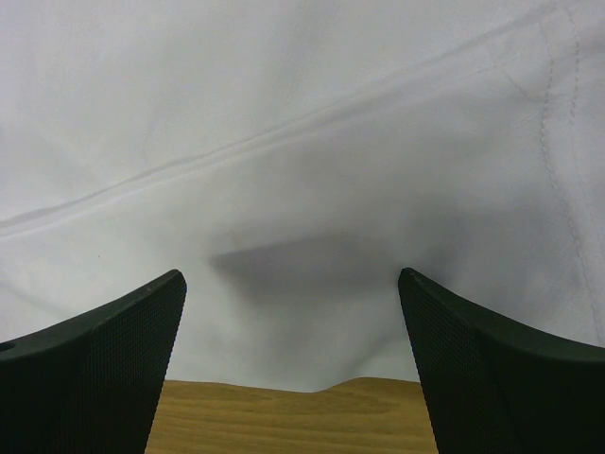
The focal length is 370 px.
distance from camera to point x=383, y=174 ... 14.1 centimetres.
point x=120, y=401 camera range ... 9.7 centimetres.
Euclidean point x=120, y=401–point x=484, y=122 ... 13.9 centimetres.
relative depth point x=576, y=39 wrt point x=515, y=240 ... -2.3 centimetres.
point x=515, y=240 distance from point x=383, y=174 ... 5.3 centimetres.
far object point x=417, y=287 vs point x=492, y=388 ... Point x=417, y=287.
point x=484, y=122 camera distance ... 12.5 centimetres.
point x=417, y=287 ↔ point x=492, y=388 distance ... 5.2 centimetres.
